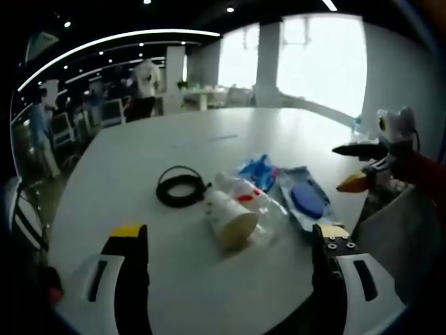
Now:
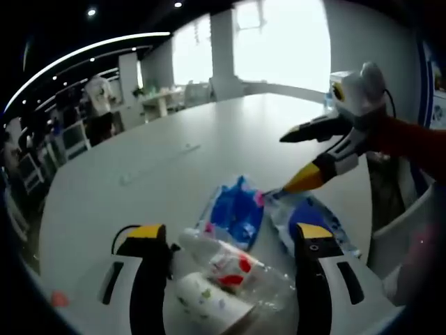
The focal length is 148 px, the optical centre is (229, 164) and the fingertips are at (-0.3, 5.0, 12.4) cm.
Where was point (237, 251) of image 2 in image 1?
[252, 186]
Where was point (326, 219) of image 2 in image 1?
[320, 198]
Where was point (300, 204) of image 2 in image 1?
[302, 181]
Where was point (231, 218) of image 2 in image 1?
[253, 176]
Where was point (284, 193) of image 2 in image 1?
[292, 172]
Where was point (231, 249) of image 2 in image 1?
[249, 183]
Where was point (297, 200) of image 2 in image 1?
[300, 178]
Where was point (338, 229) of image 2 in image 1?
[328, 206]
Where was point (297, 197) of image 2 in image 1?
[302, 177]
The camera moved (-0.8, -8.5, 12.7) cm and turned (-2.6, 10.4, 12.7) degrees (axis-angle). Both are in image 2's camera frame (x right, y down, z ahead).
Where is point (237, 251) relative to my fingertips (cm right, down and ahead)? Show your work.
Same point in image 1: (252, 186)
Lens distortion: too large to triangulate
Depth ≈ 16.1 cm
Right of the camera ≈ 1.0 cm
Down from the camera ≈ 10.9 cm
From the fingertips = (right, down, depth) − fingertips = (1.0, 10.9, 16.1) − (-0.3, 5.0, 12.4) = (1.3, 5.9, 3.7) cm
Between the fingers? no
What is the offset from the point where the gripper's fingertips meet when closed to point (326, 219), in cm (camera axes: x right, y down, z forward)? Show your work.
Same point in image 1: (320, 198)
Lens distortion: too large to triangulate
Depth ≈ 22.7 cm
Right of the camera ≈ 18.9 cm
Down from the camera ≈ 10.7 cm
From the fingertips = (right, down, depth) − fingertips = (18.9, 10.7, 22.7) − (-0.3, 5.0, 12.4) = (19.2, 5.7, 10.3) cm
Between the fingers? no
